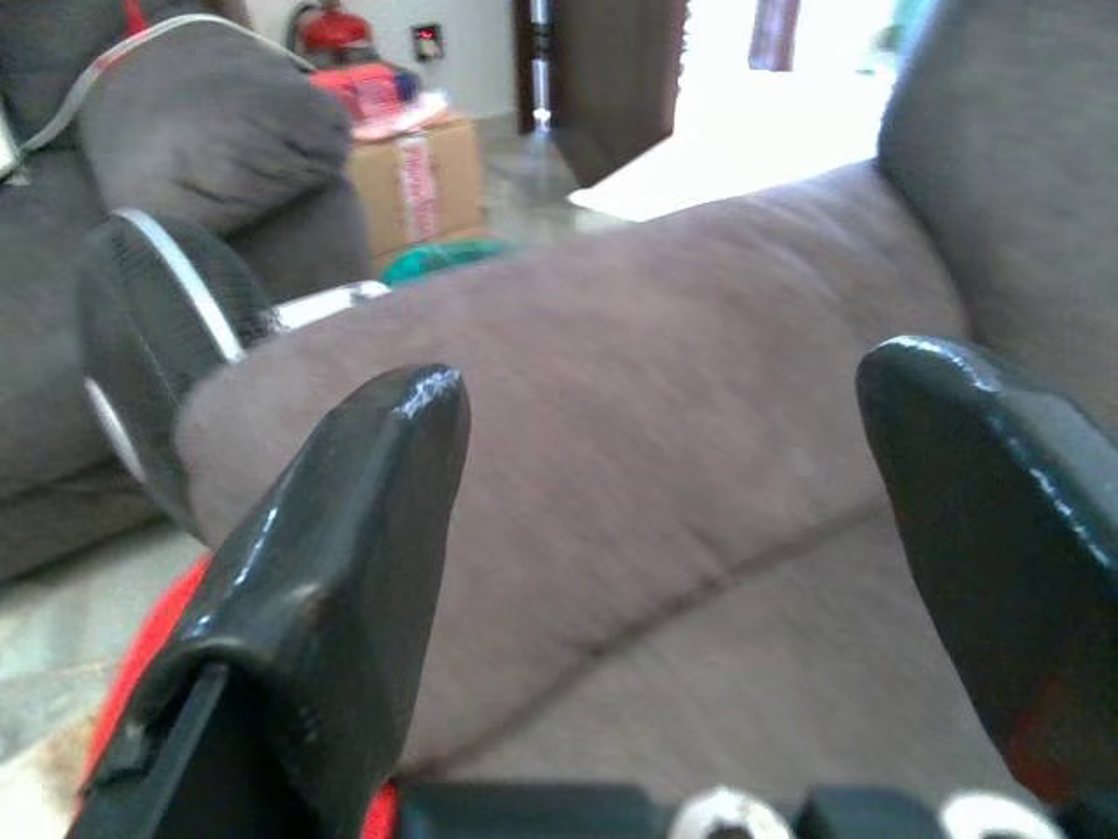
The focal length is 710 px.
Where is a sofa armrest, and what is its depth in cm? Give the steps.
Location: (200, 95)
Edges: (98, 182), (304, 79)
Span in pixels = √((304 - 98)² + (182 - 79)²) = 230 px
True span ≈ 26.8 cm
Depth = focal length × true span / span in pixels = 710 × 26.8 / 230 = 82.7 cm
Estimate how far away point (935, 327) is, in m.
0.536
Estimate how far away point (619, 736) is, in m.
0.386
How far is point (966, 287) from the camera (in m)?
0.545
